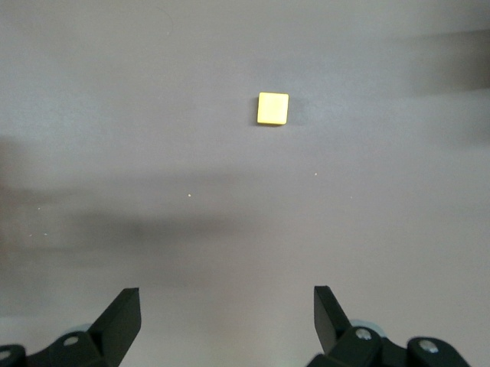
How far does the hand need to go straight ahead to be even with the small bright yellow cube-like block?
~35.3cm

Which way, and how far, should the hand shift sideways to be centered on the small bright yellow cube-like block?
right 5.8cm

